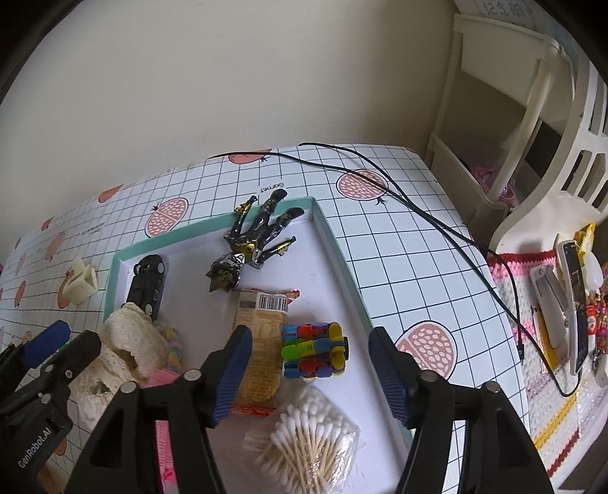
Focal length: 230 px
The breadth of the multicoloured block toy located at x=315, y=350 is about 42 millimetres.
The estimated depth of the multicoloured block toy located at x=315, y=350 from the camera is 138 millimetres.
